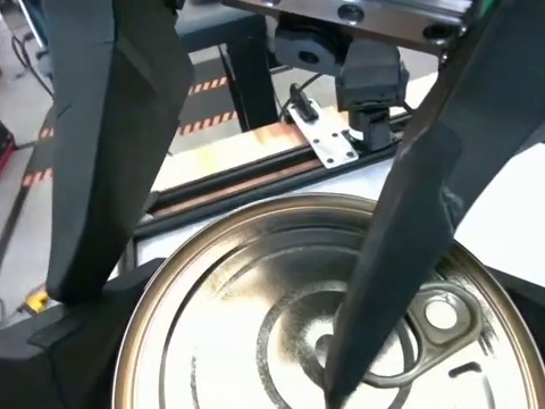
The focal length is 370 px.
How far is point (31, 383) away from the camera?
53 mm

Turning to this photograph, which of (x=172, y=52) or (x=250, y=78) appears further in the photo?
(x=250, y=78)

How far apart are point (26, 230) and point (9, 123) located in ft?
4.79

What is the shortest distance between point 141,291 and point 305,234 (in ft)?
0.14

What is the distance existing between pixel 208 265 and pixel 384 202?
4.3cm

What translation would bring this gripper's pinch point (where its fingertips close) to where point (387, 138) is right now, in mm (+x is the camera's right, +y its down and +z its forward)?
(152, -115, 412)

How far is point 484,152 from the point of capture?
0.214 ft

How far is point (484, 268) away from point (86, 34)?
0.10 metres

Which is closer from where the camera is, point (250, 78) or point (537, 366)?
point (537, 366)

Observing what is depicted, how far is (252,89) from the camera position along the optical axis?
820 mm

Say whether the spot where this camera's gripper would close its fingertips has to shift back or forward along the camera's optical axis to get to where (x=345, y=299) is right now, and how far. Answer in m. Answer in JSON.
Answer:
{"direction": "back", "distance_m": 0.032}

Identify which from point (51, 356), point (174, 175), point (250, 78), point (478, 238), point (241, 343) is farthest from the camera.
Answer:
point (250, 78)

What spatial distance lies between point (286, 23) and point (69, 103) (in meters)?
0.06

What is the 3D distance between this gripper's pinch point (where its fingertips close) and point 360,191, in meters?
0.42

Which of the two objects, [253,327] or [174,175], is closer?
[253,327]

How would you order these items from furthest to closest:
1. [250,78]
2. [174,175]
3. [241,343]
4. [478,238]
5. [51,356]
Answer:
[250,78] → [174,175] → [478,238] → [241,343] → [51,356]

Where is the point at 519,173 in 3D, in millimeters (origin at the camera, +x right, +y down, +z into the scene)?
(335, -42, 490)

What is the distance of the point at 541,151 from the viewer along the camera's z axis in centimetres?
51.4

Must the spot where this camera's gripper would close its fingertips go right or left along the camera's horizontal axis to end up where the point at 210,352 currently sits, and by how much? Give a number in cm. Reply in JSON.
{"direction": "left", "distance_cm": 2.6}

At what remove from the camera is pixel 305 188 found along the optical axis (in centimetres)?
53.5

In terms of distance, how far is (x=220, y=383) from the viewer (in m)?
0.08

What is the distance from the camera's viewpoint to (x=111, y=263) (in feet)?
0.28

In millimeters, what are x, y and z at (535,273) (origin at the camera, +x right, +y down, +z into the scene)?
(281, 73, 383)

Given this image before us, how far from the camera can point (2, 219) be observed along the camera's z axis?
204.5 centimetres

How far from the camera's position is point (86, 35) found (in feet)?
0.25

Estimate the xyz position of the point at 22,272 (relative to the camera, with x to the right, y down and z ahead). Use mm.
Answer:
(-1180, 319, 1734)
